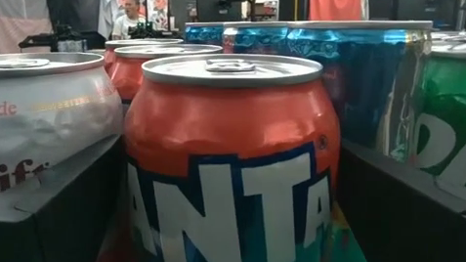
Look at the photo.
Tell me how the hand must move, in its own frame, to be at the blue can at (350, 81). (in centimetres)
right by 4.2 cm; up by 2.2 cm; forward by 0.6 cm
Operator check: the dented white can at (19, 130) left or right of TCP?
left
